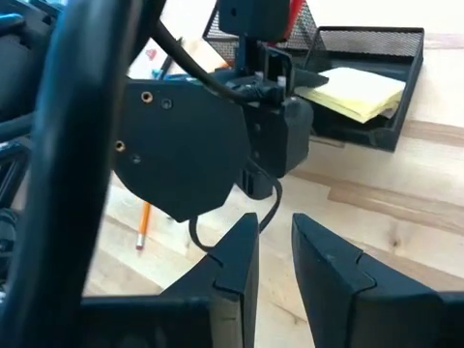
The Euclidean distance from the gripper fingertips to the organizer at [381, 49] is 30 centimetres.
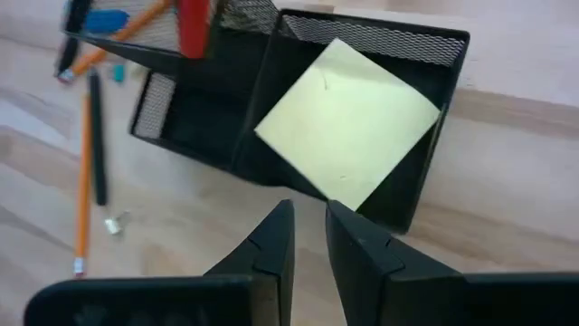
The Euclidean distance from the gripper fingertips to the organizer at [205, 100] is 18 centimetres.
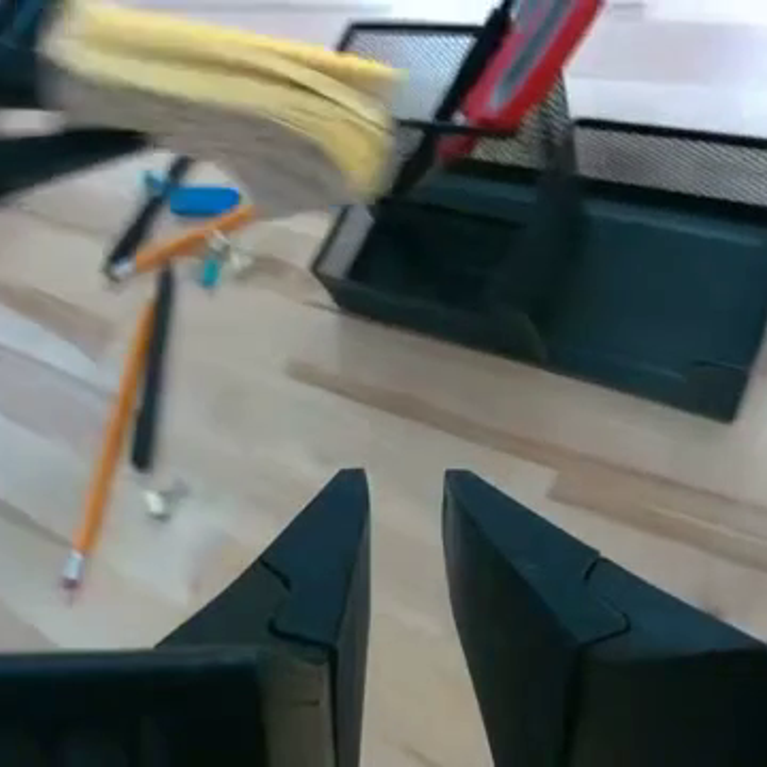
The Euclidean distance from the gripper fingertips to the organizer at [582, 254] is 27 centimetres.
